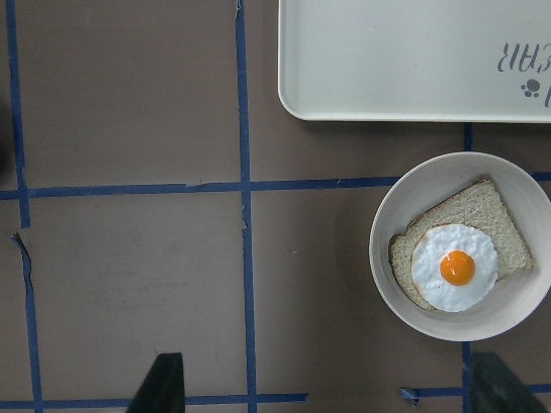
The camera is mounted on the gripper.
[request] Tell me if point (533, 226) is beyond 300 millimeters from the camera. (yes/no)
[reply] Yes
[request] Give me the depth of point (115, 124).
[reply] 499 millimeters
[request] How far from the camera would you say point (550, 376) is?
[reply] 519 millimeters
